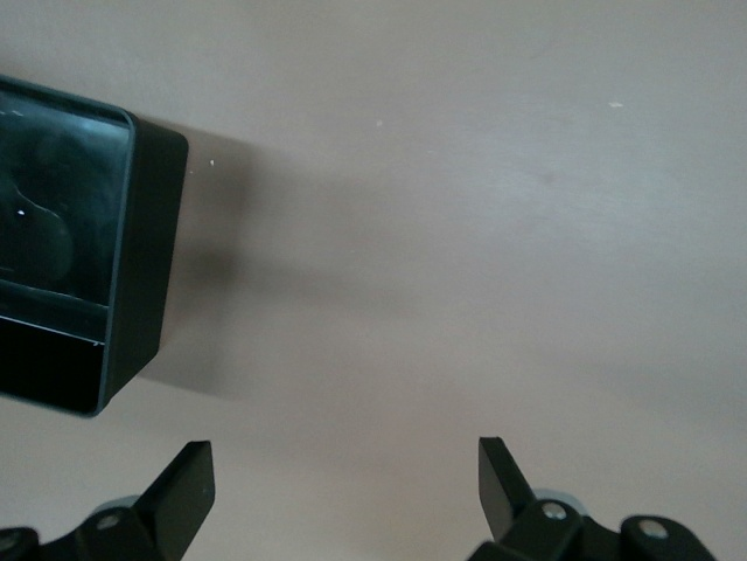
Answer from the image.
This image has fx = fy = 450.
With respect to the gripper tips, the lateral displacement of the black box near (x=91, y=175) is 25 cm to the left.
In the pointing direction, the distance still to close between the jaws and the black box is 26 cm.
